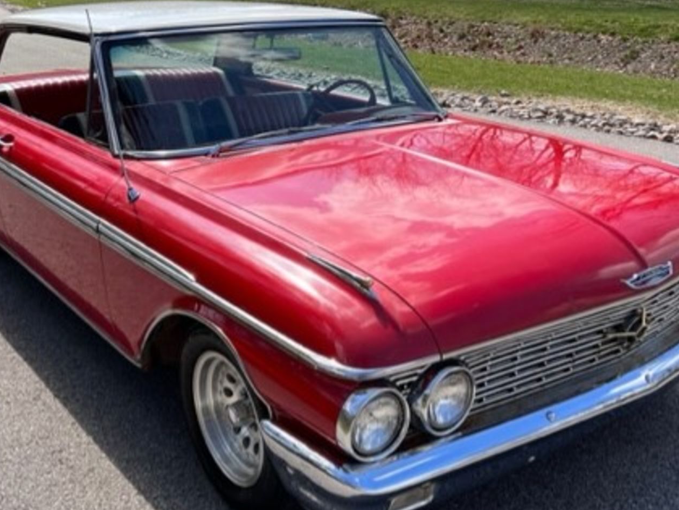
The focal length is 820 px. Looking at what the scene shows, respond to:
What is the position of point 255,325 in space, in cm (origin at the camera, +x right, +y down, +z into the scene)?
(-23, 19, 226)

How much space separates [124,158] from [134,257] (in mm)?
529

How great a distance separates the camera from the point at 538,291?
2266 millimetres

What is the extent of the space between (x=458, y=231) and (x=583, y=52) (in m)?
13.9

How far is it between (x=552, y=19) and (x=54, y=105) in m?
15.0

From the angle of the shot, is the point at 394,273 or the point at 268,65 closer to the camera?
the point at 394,273

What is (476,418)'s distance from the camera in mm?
2258

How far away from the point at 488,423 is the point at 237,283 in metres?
0.81

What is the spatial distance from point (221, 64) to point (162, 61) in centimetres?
26

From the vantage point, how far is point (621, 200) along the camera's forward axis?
2.77 metres

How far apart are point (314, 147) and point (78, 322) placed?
1.72 metres

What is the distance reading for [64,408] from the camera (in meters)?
3.39

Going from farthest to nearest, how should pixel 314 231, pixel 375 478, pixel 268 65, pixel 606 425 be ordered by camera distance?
pixel 268 65 → pixel 606 425 → pixel 314 231 → pixel 375 478

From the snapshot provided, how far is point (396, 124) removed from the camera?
3.69 metres

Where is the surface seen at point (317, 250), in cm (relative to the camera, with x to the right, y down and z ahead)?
(-6, -1, 236)

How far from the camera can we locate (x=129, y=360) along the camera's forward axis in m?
3.27

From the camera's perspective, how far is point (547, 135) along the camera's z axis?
3.69 meters

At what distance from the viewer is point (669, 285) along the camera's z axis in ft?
8.39

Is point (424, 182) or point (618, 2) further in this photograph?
point (618, 2)

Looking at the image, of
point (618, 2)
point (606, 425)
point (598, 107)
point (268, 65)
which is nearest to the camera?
point (606, 425)

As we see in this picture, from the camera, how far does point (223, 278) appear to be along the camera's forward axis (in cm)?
241

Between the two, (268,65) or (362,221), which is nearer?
(362,221)

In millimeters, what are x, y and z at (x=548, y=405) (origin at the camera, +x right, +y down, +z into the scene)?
(601, 435, 2341)
